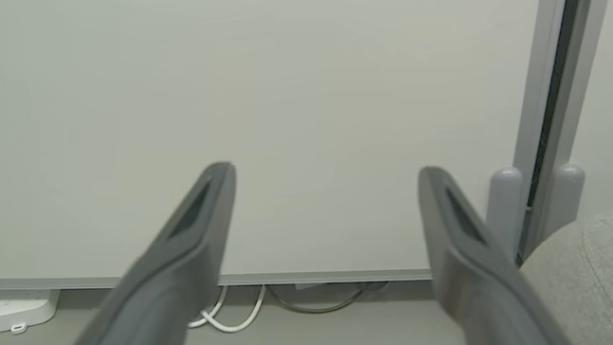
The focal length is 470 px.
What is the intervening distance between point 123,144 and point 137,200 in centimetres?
8.1

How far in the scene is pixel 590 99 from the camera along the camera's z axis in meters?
0.524

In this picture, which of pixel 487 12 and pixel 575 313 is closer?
pixel 575 313

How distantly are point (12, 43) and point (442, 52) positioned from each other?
18.85 inches

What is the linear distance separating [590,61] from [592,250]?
0.982ft

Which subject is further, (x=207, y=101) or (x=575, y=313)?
(x=207, y=101)

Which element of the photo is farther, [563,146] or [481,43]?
[563,146]

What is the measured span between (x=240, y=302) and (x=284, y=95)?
1.171 feet

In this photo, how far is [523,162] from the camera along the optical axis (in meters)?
0.569

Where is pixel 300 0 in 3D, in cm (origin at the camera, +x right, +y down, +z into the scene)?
(-0.7, -18.2, 48.4)

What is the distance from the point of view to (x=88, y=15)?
19.74 inches

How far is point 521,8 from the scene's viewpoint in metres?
0.476

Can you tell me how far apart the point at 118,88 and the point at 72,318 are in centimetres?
39.3

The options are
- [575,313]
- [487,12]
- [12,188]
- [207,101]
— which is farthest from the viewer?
[12,188]

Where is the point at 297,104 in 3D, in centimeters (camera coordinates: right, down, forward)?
(-1.1, -7.9, 54.1)

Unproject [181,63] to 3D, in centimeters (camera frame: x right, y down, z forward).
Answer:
(-14.1, -12.2, 52.3)

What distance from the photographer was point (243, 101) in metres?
0.542

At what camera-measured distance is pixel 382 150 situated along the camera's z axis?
1.854ft

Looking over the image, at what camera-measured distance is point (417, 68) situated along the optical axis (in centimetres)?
51.4

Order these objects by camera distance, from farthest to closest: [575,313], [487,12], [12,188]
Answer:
[12,188] → [487,12] → [575,313]

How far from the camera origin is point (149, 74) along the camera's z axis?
0.531m

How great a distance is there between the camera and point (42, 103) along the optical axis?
0.553 m

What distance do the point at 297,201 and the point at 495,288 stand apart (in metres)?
0.534
